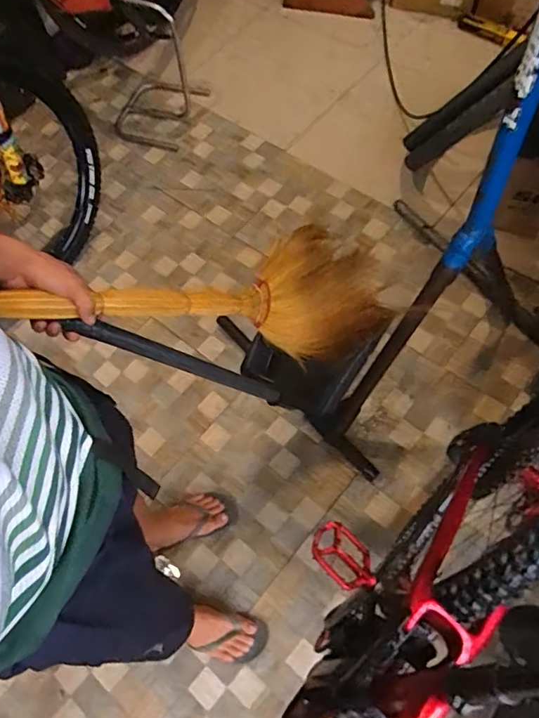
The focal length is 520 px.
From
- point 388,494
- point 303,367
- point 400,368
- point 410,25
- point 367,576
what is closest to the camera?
point 367,576

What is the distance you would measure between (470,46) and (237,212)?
1152 mm

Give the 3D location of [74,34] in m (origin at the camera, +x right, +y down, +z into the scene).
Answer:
(-0.789, -1.297, 2.078)

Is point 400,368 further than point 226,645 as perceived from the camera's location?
Yes

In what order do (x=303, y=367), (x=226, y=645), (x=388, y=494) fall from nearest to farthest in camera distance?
(x=303, y=367), (x=226, y=645), (x=388, y=494)

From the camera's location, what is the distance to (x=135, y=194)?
1.870 metres

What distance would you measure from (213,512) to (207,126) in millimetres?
1441

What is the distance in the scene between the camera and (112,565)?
2.017ft

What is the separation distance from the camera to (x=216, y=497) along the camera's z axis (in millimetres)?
1369

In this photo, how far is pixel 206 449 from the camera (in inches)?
56.89

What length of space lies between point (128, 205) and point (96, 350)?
2.070 ft

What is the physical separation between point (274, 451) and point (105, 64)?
5.792 feet

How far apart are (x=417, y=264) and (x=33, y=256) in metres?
1.307

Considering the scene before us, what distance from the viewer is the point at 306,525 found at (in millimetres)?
1338

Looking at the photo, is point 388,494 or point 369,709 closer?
point 369,709

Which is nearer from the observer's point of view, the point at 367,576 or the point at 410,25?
the point at 367,576

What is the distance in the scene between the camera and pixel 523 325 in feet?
5.098

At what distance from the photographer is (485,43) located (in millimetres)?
2091

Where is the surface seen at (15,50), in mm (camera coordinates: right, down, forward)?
(-632, -759, 1269)

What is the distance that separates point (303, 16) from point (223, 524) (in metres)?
2.145

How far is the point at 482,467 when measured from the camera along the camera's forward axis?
987 millimetres

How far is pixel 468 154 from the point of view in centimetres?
180.4

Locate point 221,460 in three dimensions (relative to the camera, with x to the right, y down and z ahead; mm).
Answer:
(-138, 287, 1432)
